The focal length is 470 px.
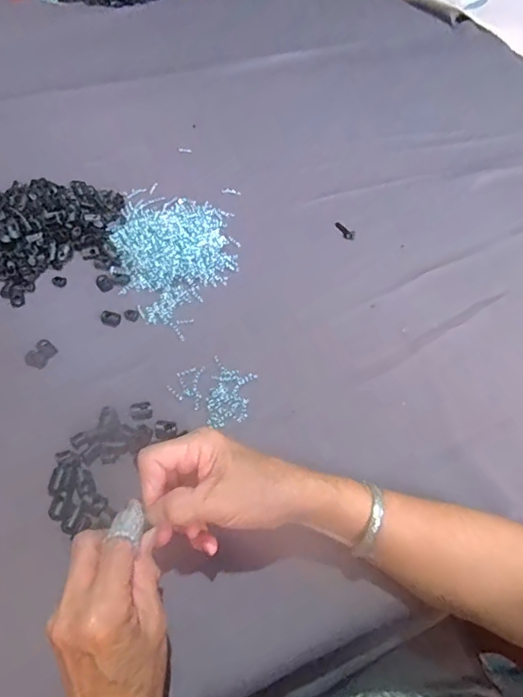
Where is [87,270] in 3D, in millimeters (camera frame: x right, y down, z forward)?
(-211, -94, 550)

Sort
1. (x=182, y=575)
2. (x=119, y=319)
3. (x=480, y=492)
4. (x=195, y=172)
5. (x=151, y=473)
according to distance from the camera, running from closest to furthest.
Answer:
(x=151, y=473) < (x=182, y=575) < (x=480, y=492) < (x=119, y=319) < (x=195, y=172)

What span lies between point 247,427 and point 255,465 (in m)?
0.111

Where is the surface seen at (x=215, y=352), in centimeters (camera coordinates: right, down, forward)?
(-5.0, 0.3, 49.4)

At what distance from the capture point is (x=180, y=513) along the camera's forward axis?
0.318 meters

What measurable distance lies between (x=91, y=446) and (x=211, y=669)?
19.9 centimetres

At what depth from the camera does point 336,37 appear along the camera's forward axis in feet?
4.399

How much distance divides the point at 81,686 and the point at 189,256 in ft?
1.340

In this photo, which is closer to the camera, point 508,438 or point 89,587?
point 89,587

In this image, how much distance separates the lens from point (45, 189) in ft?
1.916

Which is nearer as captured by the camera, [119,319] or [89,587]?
[89,587]

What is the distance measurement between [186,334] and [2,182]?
1.218ft

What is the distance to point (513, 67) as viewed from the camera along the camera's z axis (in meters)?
1.074

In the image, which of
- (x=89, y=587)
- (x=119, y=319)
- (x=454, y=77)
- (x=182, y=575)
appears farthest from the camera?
(x=454, y=77)

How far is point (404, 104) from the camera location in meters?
1.334

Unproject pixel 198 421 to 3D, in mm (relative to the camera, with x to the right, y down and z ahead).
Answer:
(-61, 69, 447)

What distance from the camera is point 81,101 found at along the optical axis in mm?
646

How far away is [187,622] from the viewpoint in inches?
13.79

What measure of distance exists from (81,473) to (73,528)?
0.046 meters

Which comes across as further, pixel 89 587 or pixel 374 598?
pixel 374 598

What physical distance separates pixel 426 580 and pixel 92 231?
509 millimetres

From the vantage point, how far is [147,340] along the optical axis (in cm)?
50.2

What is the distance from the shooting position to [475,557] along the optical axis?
0.347 meters
